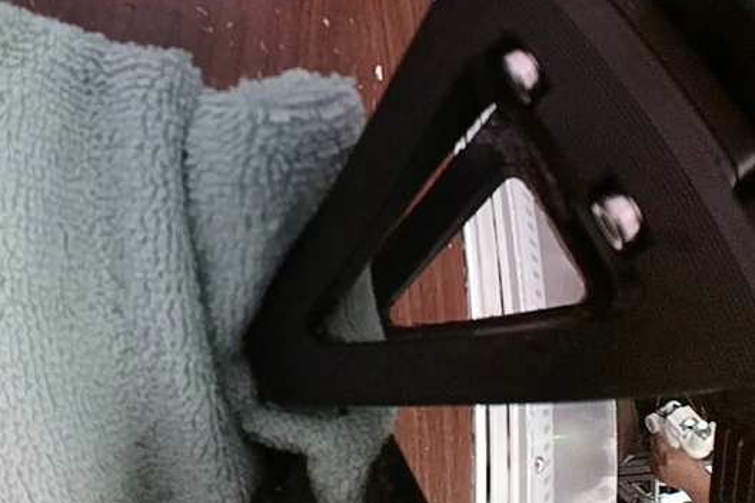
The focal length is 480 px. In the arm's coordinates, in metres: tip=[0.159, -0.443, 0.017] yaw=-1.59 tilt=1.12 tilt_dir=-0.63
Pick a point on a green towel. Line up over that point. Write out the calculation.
Green towel: pixel (83, 215)
Where the gripper would land: (289, 451)
Gap right in the picture ≈ -0.061 m
Gap up in the picture ≈ 0.036 m
Picture right, in the arm's axes = (cos(yaw), sin(yaw)) = (cos(-1.59), sin(-1.59)) = (-0.019, -1.000)
Picture up, in the arm's axes = (-sin(yaw), cos(yaw)) = (1.000, -0.019)
Move = gap right × picture right + gap up × picture up = -0.061 × (-0.019, -1.000) + 0.036 × (1.000, -0.019) = (0.037, 0.060) m
Target = tip + move = (0.159, -0.443) + (0.037, 0.060) = (0.196, -0.383) m
Length of the move = √(0.037² + 0.060²) = 0.070 m
Lined up already (within 0.02 m)? 0.070 ≥ 0.02, so no
